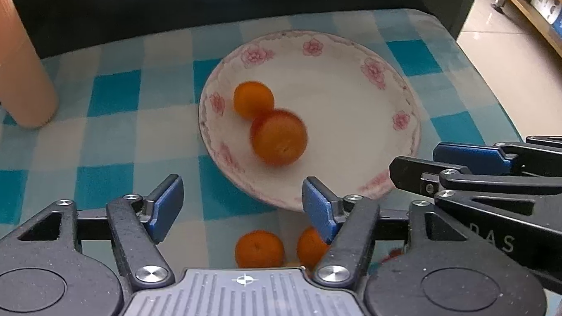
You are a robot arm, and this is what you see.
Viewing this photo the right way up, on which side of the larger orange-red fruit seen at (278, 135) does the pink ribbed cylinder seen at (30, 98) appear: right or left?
left

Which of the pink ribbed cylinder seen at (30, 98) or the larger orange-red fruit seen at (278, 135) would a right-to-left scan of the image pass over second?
the pink ribbed cylinder

